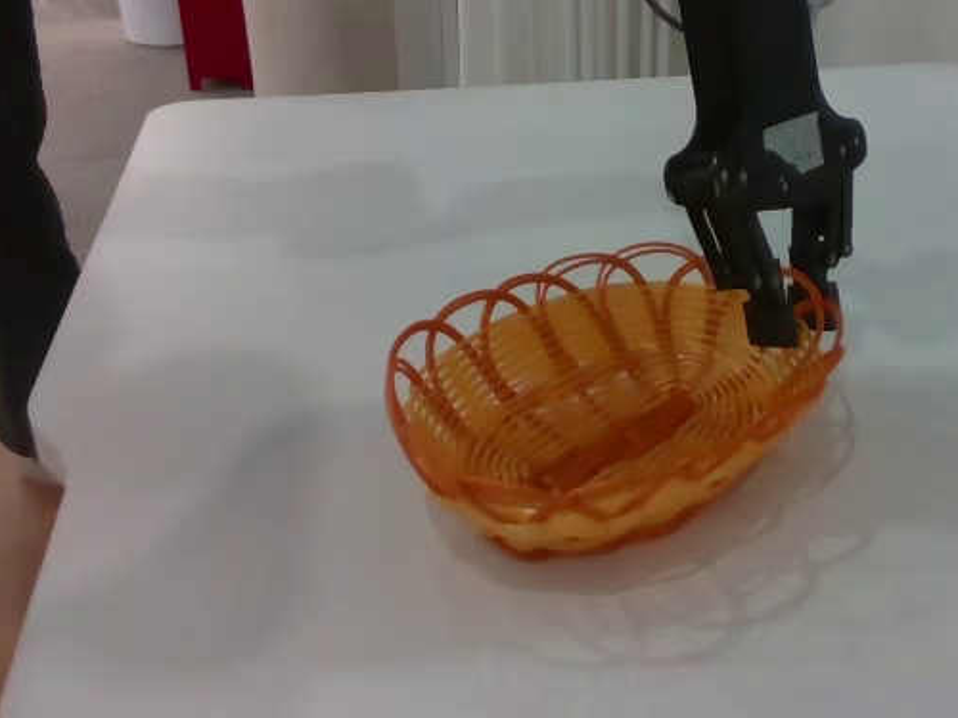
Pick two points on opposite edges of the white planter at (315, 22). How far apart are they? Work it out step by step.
Physical span ≈ 30.1 cm
Edges: (248, 26), (393, 19)
Apparent span = √((393 − 248)² + (26 − 19)²) = 145 px
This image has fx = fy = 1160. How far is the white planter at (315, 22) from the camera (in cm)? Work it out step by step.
Distance = focal length × physical span / apparent span = 1160 × 30.1 / 145 = 240.8 cm
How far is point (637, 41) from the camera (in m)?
1.487
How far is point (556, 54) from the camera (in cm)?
145.6
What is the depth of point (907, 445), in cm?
43.4
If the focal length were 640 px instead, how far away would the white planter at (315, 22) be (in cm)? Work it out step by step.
Distance = focal length × physical span / apparent span = 640 × 30.1 / 145 = 132.9 cm
